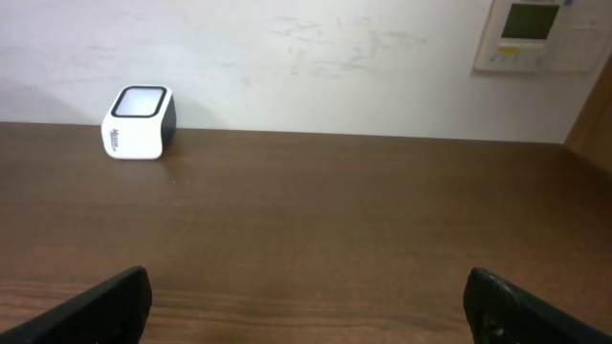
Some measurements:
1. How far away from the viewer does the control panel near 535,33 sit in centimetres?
About 54.9 cm.
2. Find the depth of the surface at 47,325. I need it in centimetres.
About 6.1 cm.
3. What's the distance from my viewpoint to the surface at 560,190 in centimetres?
About 48.8 cm.
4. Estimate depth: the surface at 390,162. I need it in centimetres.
About 54.3 cm.
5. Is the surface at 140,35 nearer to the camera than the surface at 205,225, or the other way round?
The surface at 205,225.
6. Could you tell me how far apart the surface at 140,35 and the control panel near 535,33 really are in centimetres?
About 70.5 cm.
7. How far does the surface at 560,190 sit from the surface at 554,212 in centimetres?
About 8.2 cm.
